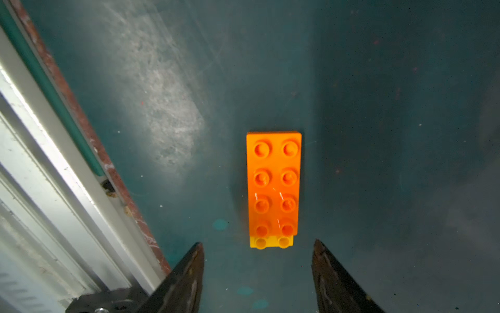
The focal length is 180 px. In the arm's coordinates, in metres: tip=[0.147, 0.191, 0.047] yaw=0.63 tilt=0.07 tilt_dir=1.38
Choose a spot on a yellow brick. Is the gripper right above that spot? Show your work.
Yellow brick: at (271, 242)
Going straight down, the gripper lands at: (250, 222)
Error right in the picture ~ 0.014 m
Error up in the picture ~ -0.014 m
Picture right, in the arm's axes = (cos(yaw), sin(yaw)) = (cos(0.63), sin(0.63)) = (0.808, 0.589)
Picture up, in the arm's axes = (-sin(yaw), cos(yaw)) = (-0.589, 0.808)
Move = error right * picture right + error up * picture up = 0.014 * (0.808, 0.589) + (-0.014) * (-0.589, 0.808) = (0.020, -0.003) m
New position = tip + move = (0.147, 0.191) + (0.020, -0.003) = (0.167, 0.188) m
Distance to move = sqrt(0.020**2 + (-0.003)**2) = 0.02022 m
Lined up (within 0.02 m)? 0.02022 >= 0.02, so no
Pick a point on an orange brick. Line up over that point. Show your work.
Orange brick: at (273, 184)
Going straight down, the gripper lands at: (250, 222)
Error right in the picture ~ 0.015 m
Error up in the picture ~ 0.025 m
Picture right, in the arm's axes = (cos(yaw), sin(yaw)) = (cos(0.63), sin(0.63)) = (0.808, 0.589)
Picture up, in the arm's axes = (-sin(yaw), cos(yaw)) = (-0.589, 0.808)
Move = error right * picture right + error up * picture up = 0.015 * (0.808, 0.589) + 0.025 * (-0.589, 0.808) = (-0.003, 0.029) m
New position = tip + move = (0.147, 0.191) + (-0.003, 0.029) = (0.144, 0.220) m
Distance to move = sqrt((-0.003)**2 + 0.029**2) = 0.029 m
Lined up already (within 0.02 m)? 0.029 >= 0.02, so no
